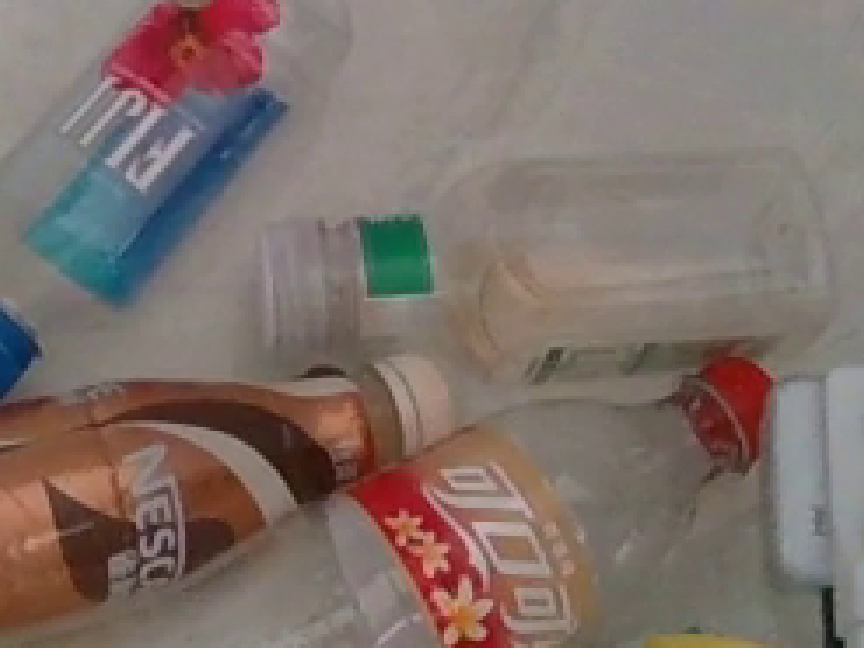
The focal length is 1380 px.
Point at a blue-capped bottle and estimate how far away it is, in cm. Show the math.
Pixel: (236, 43)
Edges: (50, 109), (188, 233)
Apparent size = sqrt((188 - 50)^2 + (233 - 109)^2) = 186 px
Real size ≈ 5.5 cm
Distance = focal length * real size / apparent size = 1380 * 5.5 / 186 = 40.8 cm
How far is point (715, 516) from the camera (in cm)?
41.6
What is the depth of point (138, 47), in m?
0.400
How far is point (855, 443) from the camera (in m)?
0.253
